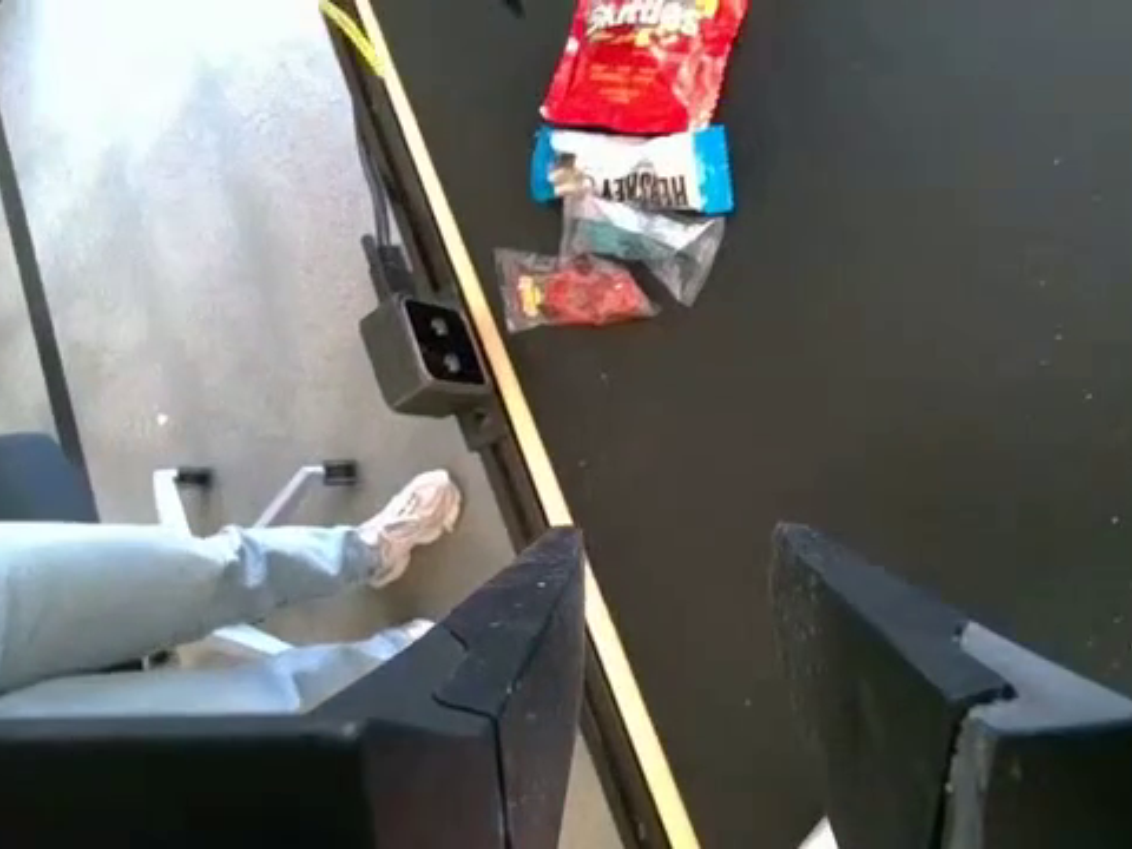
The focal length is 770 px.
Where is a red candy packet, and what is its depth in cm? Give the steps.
Location: (640, 71)
Opposite edges: (560, 67), (725, 67)
Size in the image = 725 - 560 = 165 px
Actual size ≈ 7.6 cm
Distance = focal length × actual size / size in the image = 770 × 7.6 / 165 = 35.5 cm
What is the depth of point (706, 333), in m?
0.325
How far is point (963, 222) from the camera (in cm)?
28.8
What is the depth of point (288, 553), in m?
1.090
